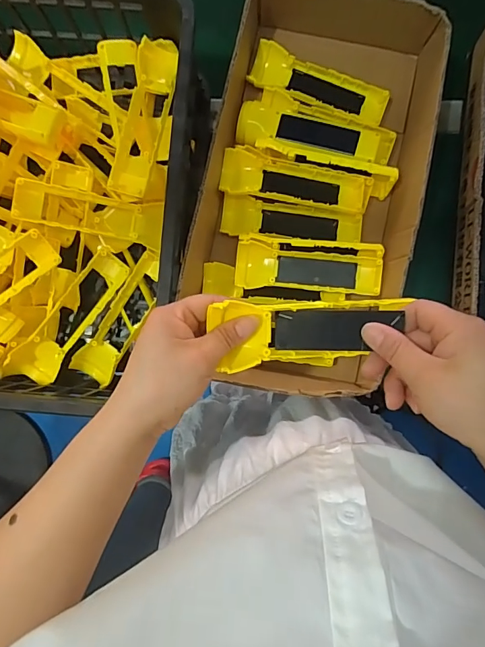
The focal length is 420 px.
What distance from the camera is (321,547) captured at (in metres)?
0.206

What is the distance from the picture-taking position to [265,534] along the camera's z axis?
0.212 m

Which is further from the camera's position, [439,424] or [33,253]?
[33,253]

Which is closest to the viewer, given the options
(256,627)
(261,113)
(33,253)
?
(256,627)

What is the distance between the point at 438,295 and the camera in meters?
0.488

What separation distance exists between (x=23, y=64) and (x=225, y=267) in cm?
33.2

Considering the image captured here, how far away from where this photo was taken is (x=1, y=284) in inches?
18.64

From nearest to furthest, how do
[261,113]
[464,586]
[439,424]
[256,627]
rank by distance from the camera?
1. [256,627]
2. [464,586]
3. [439,424]
4. [261,113]

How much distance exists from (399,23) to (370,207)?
0.223m

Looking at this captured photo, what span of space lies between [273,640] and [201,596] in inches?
1.42

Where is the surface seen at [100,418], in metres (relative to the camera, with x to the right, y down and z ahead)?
(-0.094, 0.063, 0.278)

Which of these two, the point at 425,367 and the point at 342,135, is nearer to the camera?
the point at 425,367

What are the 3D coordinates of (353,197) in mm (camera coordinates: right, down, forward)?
(130, -148, 492)

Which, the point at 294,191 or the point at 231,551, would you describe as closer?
the point at 231,551

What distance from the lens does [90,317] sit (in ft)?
1.585

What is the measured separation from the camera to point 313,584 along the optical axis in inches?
7.58

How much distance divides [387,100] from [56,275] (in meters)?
0.441

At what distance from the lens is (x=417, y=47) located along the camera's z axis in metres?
0.513

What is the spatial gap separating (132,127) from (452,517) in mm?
475

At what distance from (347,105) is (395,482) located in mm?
435

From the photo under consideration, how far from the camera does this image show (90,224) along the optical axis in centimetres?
48.1

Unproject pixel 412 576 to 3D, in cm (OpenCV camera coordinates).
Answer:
(8.1, 12.1, 20.1)

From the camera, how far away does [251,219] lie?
0.509 metres
